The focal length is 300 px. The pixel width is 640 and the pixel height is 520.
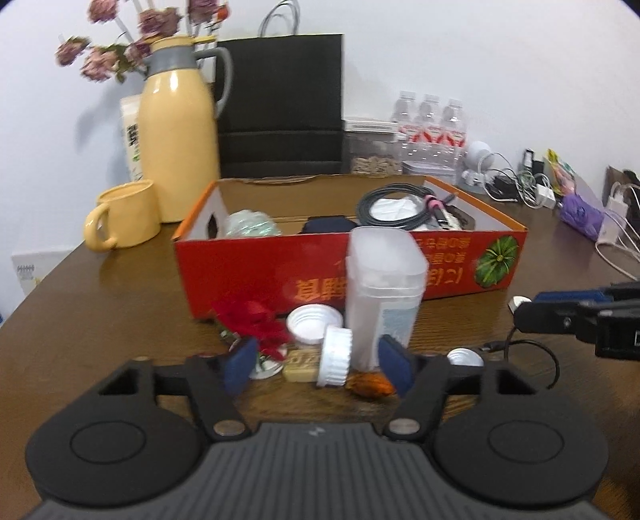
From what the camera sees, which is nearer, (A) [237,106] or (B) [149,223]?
(B) [149,223]

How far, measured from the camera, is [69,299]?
10.23 inches

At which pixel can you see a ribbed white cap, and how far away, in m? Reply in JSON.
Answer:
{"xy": [335, 356], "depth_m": 0.167}

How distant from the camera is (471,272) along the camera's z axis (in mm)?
260

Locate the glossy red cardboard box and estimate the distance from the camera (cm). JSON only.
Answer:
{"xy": [255, 272], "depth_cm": 21.5}

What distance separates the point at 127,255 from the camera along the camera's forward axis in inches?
13.95

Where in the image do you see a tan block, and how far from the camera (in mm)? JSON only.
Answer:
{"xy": [301, 361], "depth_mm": 188}

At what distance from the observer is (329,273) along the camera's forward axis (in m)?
0.227

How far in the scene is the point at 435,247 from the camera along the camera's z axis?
0.773 feet

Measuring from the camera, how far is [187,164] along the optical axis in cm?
41.7

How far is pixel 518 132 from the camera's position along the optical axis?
2.137 feet

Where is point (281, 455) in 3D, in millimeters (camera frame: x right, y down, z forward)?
(-7, 37, 50)

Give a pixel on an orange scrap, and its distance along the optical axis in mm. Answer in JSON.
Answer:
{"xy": [370, 387], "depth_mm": 175}

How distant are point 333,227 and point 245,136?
34.3 centimetres

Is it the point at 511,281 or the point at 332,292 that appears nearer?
the point at 332,292

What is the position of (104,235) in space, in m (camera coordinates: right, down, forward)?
(-0.302, -0.046, 0.343)

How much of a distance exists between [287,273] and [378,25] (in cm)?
66.0

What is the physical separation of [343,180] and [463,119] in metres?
0.439

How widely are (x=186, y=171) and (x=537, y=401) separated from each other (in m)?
0.486

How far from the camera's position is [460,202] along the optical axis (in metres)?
0.365

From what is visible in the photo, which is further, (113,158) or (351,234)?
(113,158)
